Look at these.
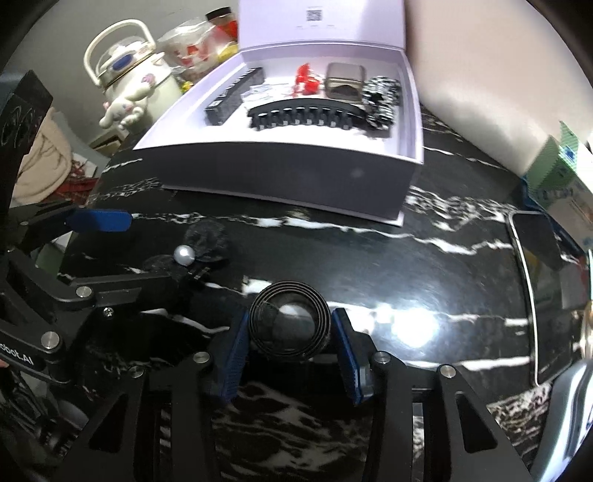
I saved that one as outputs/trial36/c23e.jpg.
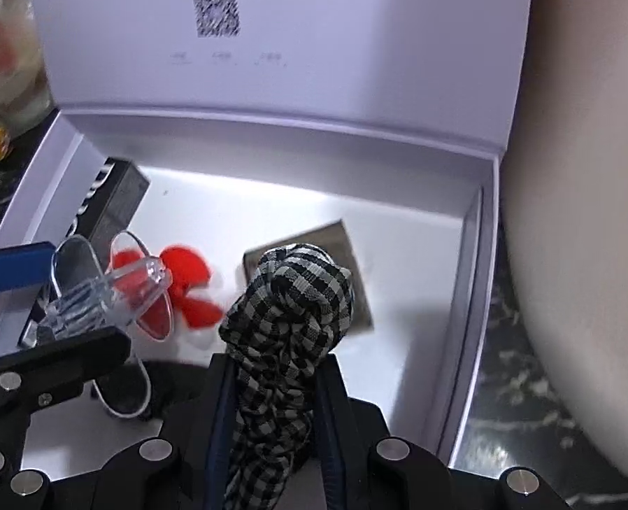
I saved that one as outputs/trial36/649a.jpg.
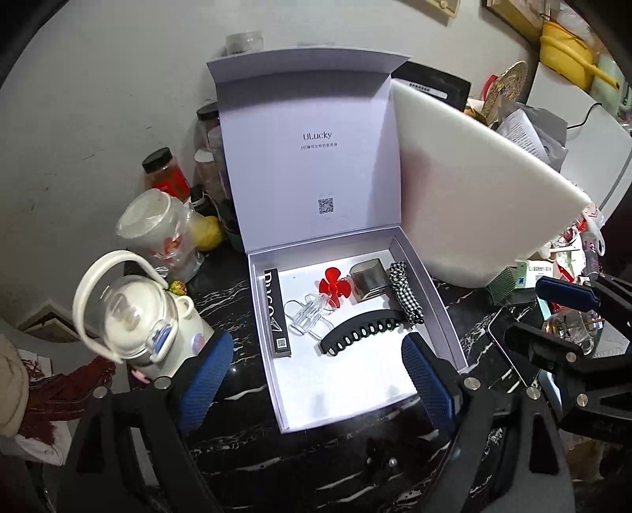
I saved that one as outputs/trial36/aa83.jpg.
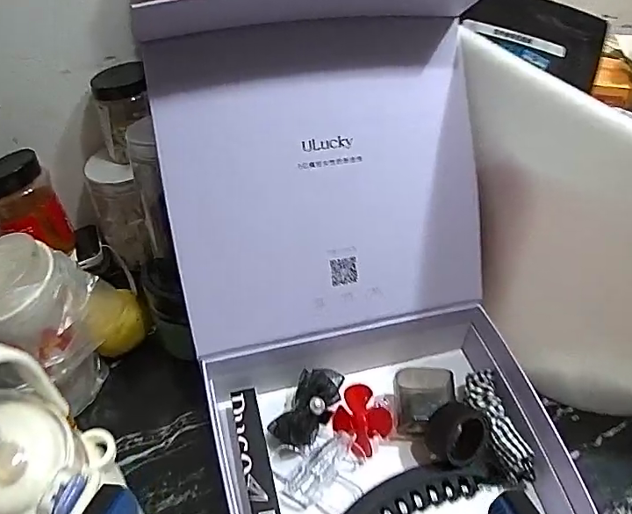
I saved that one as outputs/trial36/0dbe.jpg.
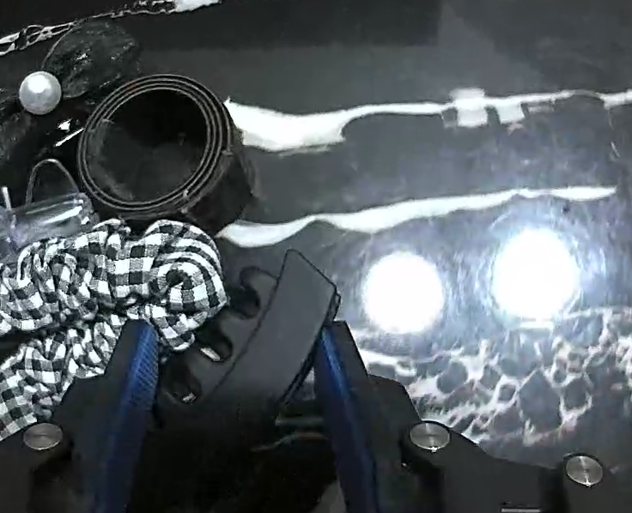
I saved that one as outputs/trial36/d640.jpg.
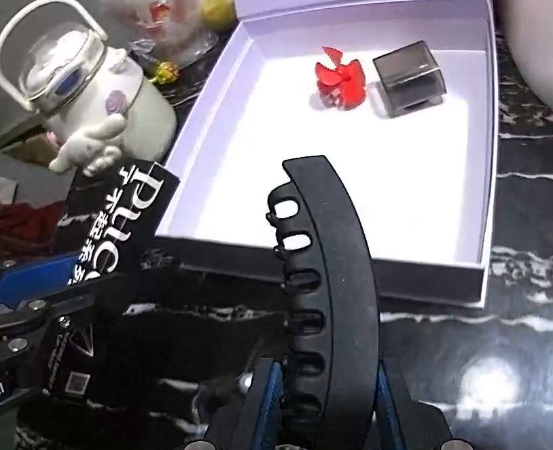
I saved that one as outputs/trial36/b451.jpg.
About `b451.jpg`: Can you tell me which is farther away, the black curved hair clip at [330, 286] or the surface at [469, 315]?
The surface at [469, 315].
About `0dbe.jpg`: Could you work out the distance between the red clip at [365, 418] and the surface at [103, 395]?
About 21.8 cm.
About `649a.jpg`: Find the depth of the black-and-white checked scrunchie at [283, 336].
About 11.0 cm.
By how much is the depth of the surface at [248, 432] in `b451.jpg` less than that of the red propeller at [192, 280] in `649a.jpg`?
9.5 cm.
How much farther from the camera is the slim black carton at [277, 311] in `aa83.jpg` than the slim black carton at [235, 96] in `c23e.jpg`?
7.7 cm.
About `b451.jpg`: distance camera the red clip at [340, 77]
About 31.4 cm.
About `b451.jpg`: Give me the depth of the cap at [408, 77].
About 27.6 cm.
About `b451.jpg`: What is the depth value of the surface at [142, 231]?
About 18.3 cm.
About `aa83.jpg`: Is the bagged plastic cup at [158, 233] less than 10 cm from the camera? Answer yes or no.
No.
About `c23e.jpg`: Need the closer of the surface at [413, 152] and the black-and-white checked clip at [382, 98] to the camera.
The surface at [413, 152].
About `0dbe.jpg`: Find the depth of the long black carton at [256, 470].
About 33.9 cm.
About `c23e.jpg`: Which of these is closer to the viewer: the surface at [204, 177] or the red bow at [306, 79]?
The surface at [204, 177].
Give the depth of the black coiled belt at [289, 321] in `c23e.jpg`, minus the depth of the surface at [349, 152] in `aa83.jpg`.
-14.5 cm.
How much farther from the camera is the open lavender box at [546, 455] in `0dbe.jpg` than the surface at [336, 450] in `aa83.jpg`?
10.9 cm.
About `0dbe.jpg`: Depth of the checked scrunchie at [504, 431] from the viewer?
About 35.1 cm.
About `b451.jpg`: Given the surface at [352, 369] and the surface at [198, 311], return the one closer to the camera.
The surface at [352, 369].
